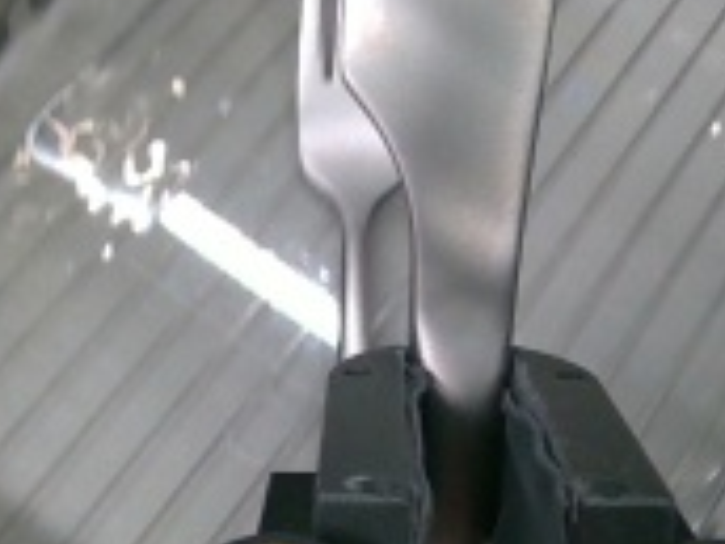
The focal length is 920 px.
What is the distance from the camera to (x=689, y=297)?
0.183 metres

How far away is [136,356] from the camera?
17.0 cm

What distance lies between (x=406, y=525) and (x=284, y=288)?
105mm

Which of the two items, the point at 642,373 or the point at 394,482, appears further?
the point at 642,373

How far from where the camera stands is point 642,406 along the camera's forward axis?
173mm

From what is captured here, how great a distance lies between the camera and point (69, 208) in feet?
0.591

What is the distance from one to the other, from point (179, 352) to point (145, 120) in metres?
0.050

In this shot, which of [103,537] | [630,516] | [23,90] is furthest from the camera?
[23,90]

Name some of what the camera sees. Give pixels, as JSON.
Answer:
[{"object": "steel table knife", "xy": [461, 61]}, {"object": "fork", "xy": [339, 166]}]

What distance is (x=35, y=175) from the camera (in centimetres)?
18.2

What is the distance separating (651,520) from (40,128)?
15.1cm

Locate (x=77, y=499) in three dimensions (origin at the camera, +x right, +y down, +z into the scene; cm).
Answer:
(-5.1, 4.1, 15.9)

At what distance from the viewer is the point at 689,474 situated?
169 mm

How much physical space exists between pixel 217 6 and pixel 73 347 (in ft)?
0.260

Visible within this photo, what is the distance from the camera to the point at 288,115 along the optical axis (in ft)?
0.621

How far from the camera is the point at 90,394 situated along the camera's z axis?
167mm

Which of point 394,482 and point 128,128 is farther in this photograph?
point 128,128

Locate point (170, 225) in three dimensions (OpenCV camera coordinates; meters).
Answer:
(-0.037, -0.009, 0.180)
